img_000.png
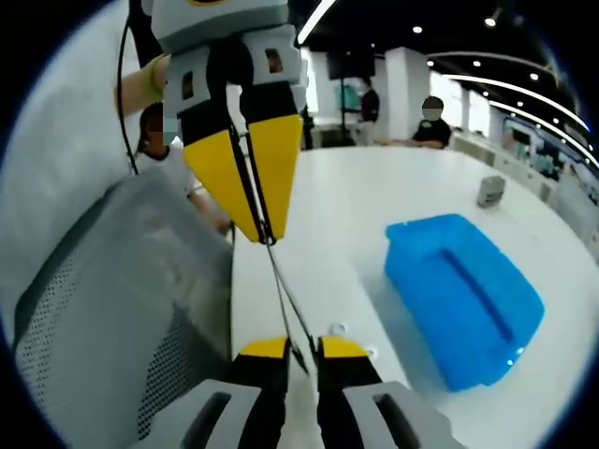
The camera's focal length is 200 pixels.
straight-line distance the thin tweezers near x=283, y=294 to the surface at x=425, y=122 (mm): 2264
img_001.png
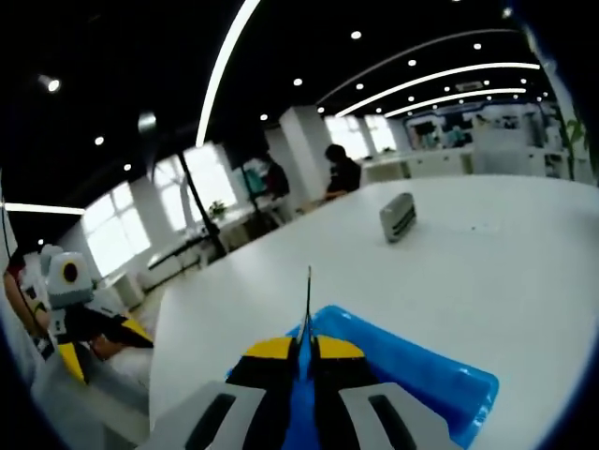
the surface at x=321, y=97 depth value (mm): 3296
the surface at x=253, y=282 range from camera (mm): 412
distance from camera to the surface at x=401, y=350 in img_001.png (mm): 111
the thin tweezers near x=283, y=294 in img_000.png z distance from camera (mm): 191
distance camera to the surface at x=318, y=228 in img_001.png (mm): 615
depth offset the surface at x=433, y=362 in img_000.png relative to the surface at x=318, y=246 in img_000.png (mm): -133
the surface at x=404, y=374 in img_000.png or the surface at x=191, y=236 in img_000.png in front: surface at x=404, y=374 in img_000.png
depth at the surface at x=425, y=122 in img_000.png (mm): 1514
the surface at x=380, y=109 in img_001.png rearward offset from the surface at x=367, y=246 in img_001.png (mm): 4313
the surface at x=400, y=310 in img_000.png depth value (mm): 162
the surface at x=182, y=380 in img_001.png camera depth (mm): 184
